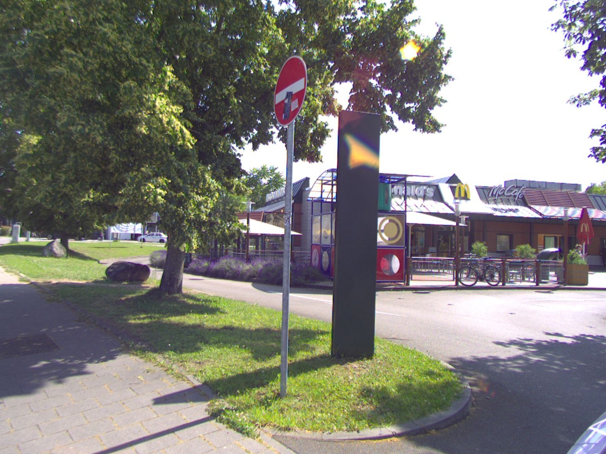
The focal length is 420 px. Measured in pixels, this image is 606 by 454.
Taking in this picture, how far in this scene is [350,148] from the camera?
16.0ft

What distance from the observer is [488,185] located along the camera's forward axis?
29.4 m

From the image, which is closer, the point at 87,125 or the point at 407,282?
the point at 87,125

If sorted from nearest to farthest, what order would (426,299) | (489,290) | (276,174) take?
(426,299), (489,290), (276,174)

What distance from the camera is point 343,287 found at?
568 inches

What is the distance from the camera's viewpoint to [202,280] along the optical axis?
50.0 ft

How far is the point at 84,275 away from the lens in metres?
11.1

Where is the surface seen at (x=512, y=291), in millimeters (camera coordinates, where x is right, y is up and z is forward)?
(7156, -2129, 15225)

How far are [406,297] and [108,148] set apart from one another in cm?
1033

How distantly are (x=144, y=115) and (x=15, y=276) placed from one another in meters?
9.18

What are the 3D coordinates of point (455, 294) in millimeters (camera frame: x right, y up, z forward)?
(4798, -2042, 13887)

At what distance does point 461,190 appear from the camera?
1126 inches

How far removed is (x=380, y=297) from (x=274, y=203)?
18.7m

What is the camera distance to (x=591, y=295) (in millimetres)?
14792

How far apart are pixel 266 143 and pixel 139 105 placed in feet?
18.6

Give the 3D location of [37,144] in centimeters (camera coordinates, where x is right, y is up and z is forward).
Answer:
(-324, 97, 486)

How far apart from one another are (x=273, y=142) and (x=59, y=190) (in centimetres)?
593

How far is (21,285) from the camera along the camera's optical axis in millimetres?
8935

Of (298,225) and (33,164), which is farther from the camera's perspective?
(33,164)

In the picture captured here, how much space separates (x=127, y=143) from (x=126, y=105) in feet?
1.60

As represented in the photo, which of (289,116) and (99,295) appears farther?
(99,295)

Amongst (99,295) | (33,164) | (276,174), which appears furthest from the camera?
(276,174)

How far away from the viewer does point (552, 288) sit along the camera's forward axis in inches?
649
